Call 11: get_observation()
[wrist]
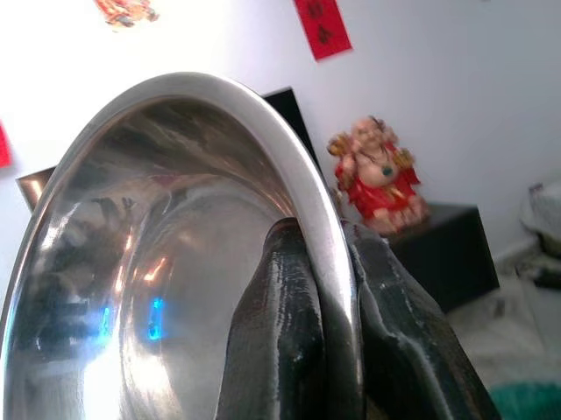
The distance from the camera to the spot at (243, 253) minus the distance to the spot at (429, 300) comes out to 6 cm.
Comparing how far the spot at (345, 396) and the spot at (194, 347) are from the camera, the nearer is the spot at (345, 396).
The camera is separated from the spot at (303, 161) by 7 cm.
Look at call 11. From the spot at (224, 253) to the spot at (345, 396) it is 8 cm.
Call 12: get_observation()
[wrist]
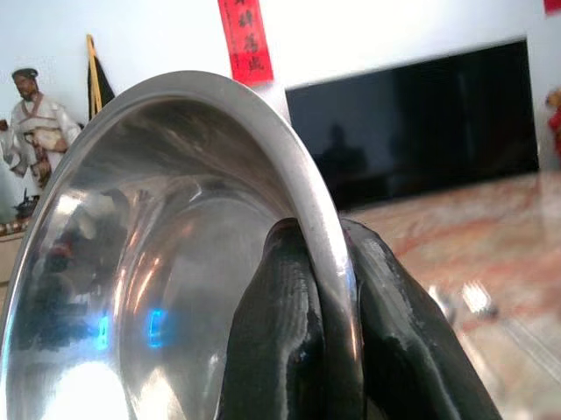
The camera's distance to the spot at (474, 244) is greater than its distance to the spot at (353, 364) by 67 cm.
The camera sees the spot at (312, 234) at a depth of 7 cm.
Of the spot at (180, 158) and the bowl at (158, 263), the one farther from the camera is the bowl at (158, 263).
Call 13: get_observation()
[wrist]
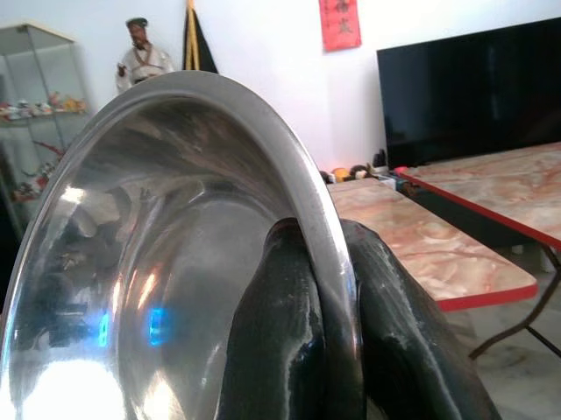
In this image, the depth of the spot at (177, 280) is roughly 15 cm.
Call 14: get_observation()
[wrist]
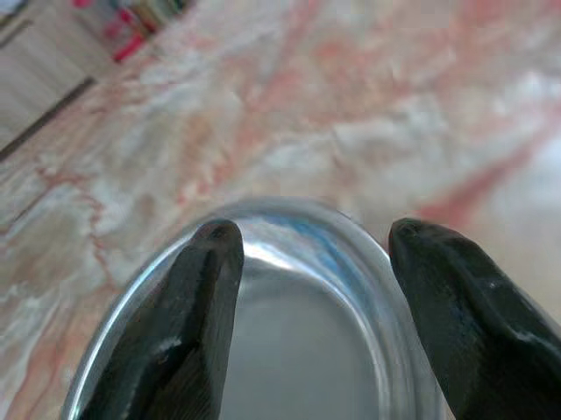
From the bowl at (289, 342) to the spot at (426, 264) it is 10 cm.
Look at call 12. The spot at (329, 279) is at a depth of 6 cm.
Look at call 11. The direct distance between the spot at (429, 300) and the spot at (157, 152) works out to 11 cm.
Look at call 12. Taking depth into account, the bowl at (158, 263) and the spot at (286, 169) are 11 cm apart.
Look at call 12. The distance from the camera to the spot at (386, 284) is 6 cm.
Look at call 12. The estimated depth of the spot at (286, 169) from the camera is 7 cm.
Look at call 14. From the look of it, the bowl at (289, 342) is 17 cm from the camera.
